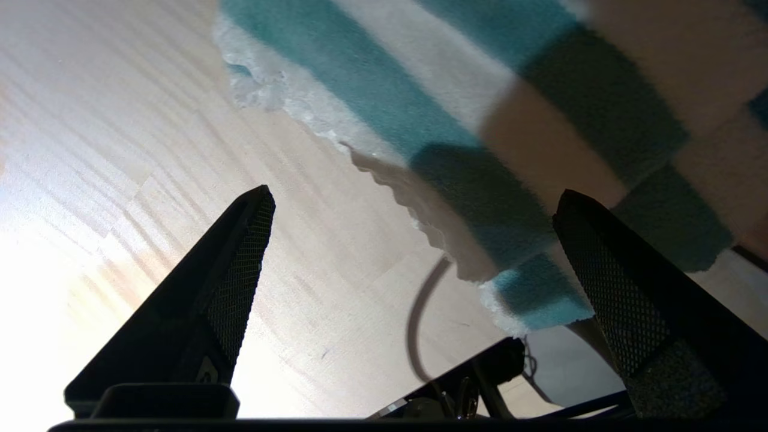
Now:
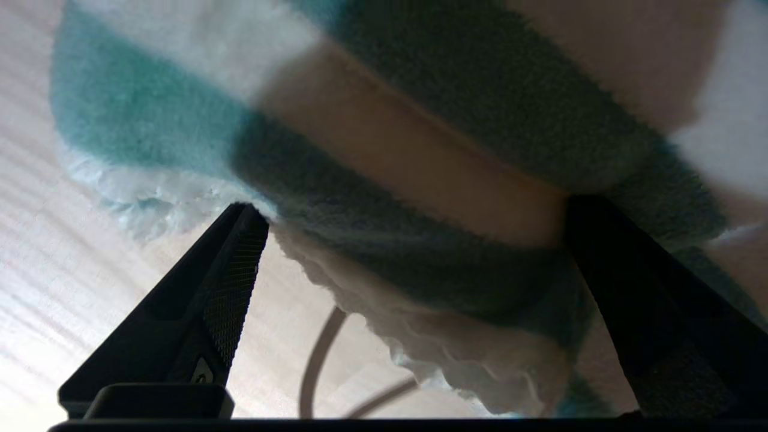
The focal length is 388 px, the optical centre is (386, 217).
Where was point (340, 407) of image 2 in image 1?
[383, 293]
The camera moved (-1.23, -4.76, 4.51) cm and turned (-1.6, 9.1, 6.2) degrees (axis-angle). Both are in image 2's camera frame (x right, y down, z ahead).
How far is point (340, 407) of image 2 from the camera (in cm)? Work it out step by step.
Same point in image 1: (383, 293)
Lens distortion: small
With the camera's turn undone = (383, 293) rotated by (1.6, -9.1, -6.2) degrees = (329, 286)
Disparity in y = 286 - 407 = -121 px
Pixels from centre = 286 - 217 = 69 px
Depth = (focal length * move down - pixels from centre * move ahead) / disparity = (388 * (-4.76) - 69 * 4.51) / (-121) = (-1846.88 - 311.19) / (-121) = -2158.07 / (-121) = 17.8 cm
